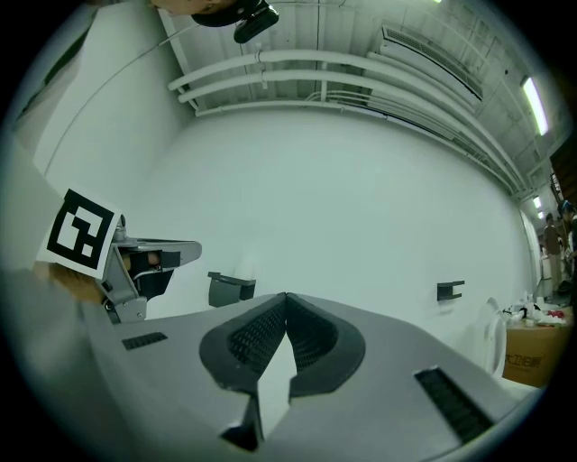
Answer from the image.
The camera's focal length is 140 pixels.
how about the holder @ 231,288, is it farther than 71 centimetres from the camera no
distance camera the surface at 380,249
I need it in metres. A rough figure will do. It's roughly 0.60 metres from the lens.
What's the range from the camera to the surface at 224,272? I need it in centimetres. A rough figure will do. Roughly 59 centimetres.
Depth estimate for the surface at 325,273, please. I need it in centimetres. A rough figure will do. It's about 58 centimetres away.
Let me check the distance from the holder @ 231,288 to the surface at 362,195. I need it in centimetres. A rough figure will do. Close to 80 centimetres.
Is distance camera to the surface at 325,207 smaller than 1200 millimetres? yes
